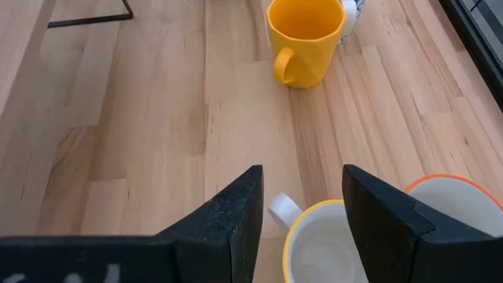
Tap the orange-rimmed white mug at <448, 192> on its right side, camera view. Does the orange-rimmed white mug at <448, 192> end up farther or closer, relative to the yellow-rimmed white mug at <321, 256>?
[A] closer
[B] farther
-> A
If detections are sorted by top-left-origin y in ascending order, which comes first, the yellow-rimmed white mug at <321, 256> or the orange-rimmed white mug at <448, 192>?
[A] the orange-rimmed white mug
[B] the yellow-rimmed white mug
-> A
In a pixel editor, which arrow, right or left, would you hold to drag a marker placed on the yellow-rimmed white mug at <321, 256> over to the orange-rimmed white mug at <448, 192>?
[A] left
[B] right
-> B
